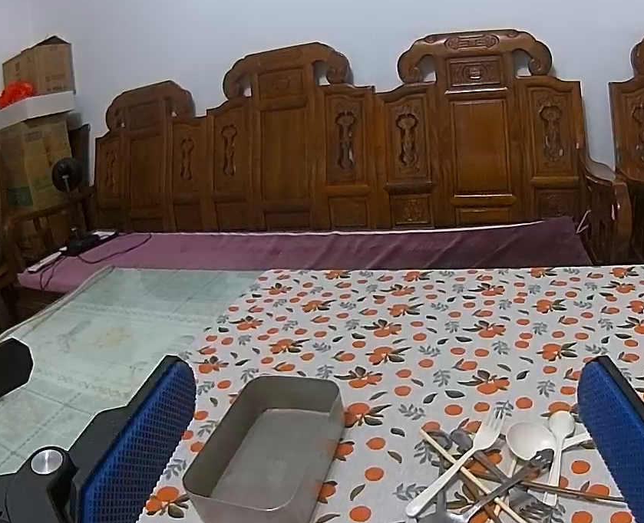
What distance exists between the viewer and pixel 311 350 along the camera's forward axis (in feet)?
2.396

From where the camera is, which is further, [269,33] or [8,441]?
[269,33]

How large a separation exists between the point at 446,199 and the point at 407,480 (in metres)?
1.191

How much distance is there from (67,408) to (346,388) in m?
0.443

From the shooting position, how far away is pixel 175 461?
522 millimetres

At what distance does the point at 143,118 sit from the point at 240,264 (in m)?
0.998

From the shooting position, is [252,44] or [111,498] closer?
[111,498]

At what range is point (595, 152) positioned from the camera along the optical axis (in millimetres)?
1375

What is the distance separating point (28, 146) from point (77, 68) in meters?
0.536

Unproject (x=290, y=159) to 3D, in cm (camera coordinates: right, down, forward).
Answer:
(-12.0, -37.4, 171.4)

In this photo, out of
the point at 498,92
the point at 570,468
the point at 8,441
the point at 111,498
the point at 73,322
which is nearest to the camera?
the point at 111,498

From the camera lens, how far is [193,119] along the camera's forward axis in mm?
1862

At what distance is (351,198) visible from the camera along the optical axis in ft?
5.373

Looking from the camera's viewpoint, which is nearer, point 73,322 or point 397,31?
point 73,322

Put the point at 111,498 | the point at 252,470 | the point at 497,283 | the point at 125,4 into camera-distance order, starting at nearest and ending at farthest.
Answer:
1. the point at 111,498
2. the point at 252,470
3. the point at 497,283
4. the point at 125,4

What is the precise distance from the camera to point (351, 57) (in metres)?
1.586

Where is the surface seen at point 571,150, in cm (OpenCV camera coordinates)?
(79.4, -35.2, 133.4)

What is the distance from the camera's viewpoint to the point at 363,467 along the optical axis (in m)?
0.481

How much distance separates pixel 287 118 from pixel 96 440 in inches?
67.34

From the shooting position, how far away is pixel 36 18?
2085 mm

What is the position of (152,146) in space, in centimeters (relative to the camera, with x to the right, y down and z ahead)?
(-76.2, -49.4, 195.8)

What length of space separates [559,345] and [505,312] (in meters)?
0.131

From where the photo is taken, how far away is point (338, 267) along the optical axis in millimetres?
1315
